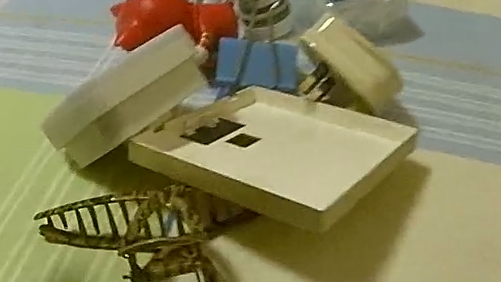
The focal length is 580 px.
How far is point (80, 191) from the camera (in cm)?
25.4
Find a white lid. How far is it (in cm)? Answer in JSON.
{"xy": [159, 61], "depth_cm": 22.9}
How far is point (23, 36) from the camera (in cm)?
35.8
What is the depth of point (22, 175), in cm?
26.4
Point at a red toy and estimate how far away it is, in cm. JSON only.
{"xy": [154, 8], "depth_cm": 29.4}
